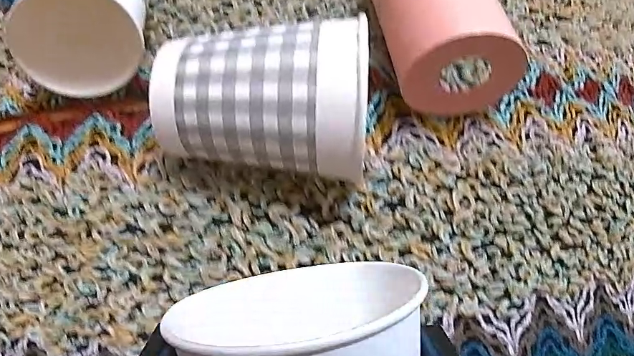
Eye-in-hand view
<question>Quick one: tapping the pink cup seen at (439, 14) to move it farther from the white patterned cup seen at (264, 95). right or left side, as seen in the image?</question>
<answer>Left.</answer>
<question>On a mirror-reversed display of this view, which side of the pink cup seen at (439, 14) would the white patterned cup seen at (264, 95) show up on, left or right?</question>
<answer>Right.</answer>
<question>Scanning this photo from top to bottom, which of the pink cup seen at (439, 14) or the white patterned cup seen at (264, 95) do you reach last?</question>
<answer>The white patterned cup.</answer>
